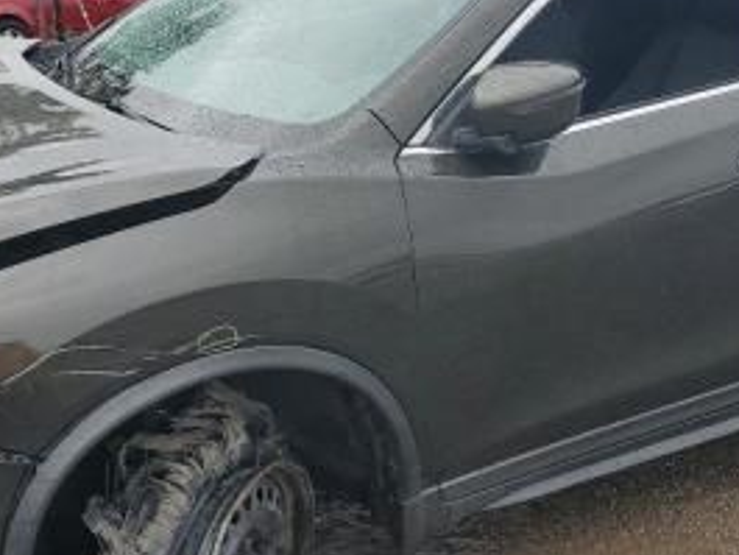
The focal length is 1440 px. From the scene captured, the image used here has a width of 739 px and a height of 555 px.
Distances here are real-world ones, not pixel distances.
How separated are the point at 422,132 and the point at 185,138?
51 centimetres

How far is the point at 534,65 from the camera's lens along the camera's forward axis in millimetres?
3083

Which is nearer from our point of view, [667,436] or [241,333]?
[241,333]

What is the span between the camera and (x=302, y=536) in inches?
123

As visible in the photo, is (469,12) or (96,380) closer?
(96,380)

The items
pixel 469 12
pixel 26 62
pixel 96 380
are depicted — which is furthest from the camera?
pixel 26 62

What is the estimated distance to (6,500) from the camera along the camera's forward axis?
2643 millimetres

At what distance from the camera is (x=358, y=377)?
118 inches

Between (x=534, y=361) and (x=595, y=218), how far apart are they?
35 cm

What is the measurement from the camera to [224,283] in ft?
9.20

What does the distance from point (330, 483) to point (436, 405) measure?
40 centimetres

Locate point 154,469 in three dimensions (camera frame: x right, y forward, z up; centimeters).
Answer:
(-42, 286, -38)

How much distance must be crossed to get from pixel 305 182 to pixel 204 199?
22cm

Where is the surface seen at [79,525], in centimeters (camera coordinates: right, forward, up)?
(-59, 294, -50)

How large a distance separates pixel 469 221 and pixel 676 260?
0.59 metres

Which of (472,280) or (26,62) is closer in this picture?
(472,280)

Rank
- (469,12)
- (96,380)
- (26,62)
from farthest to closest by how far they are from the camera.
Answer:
(26,62) → (469,12) → (96,380)

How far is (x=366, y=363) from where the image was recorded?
301cm

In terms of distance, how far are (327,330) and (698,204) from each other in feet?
3.30

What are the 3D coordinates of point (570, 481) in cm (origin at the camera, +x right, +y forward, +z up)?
(48, 342, -49)

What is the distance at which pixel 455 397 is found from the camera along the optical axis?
3160mm

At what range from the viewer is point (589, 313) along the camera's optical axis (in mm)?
3286

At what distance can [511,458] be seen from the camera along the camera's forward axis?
331 cm
